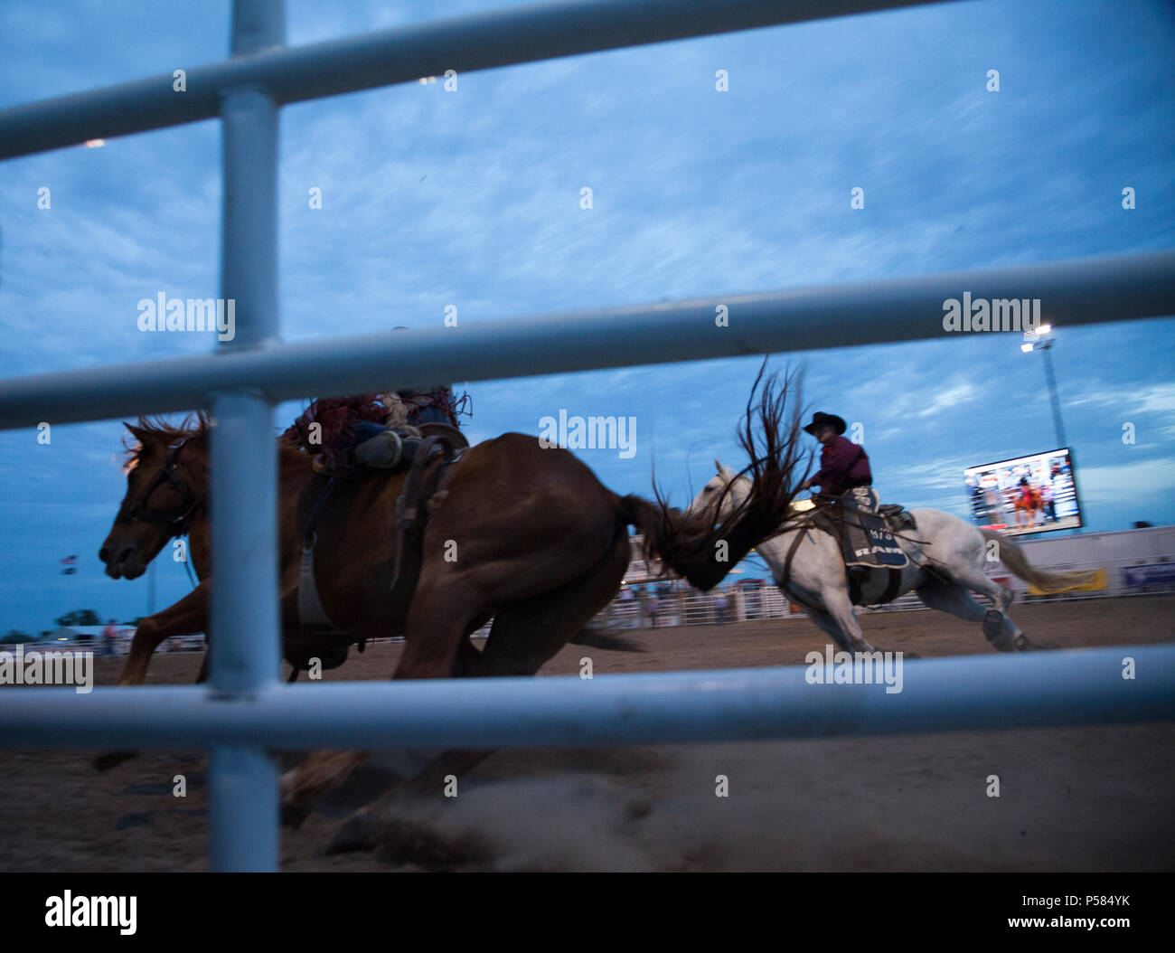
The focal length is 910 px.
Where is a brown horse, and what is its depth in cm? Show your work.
Position in the image: (465, 555)
Edge pixels: (108, 573), (785, 517)
Apparent size = √((785 − 108)² + (573 − 517)²) = 679 px
Physical size ≈ 245.8 cm
Distance from the camera = focal length × physical size / apparent size = 910 × 245.8 / 679 = 329.4 cm
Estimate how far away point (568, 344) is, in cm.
140.0
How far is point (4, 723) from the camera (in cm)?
141.6
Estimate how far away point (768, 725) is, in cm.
132.2
